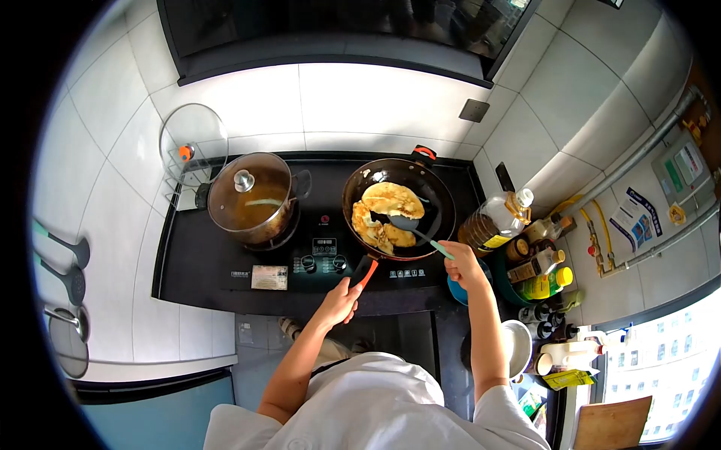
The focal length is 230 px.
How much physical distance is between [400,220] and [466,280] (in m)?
0.30

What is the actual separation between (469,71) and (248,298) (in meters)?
0.93

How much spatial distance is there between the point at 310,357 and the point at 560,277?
0.68m

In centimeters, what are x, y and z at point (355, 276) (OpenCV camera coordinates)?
(-6.7, 10.2, 49.4)

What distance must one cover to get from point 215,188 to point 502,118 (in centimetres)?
99.8

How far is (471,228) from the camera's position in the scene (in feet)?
2.35

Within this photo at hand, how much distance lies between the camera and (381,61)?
1.443ft

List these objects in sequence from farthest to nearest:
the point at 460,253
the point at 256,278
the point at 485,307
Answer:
the point at 256,278 → the point at 460,253 → the point at 485,307

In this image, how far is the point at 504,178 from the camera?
0.75 meters

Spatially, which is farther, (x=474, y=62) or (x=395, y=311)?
(x=395, y=311)

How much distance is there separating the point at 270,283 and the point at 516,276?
0.78 m

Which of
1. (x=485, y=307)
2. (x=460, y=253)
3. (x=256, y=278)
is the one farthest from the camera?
(x=256, y=278)

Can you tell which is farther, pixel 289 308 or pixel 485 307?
pixel 289 308

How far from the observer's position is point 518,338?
0.64 metres

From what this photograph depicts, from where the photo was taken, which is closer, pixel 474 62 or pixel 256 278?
pixel 474 62

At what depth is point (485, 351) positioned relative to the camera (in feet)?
1.20

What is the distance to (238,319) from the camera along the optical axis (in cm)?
125.7

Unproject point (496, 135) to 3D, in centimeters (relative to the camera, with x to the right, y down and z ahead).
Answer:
(43.2, -37.0, 78.0)

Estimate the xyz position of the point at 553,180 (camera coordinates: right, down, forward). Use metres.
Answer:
(0.568, -0.166, 0.619)

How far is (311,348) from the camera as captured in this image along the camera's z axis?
0.36 m

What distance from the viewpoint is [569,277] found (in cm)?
50.7

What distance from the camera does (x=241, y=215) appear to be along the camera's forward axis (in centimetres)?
55.1

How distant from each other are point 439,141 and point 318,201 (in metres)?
0.53
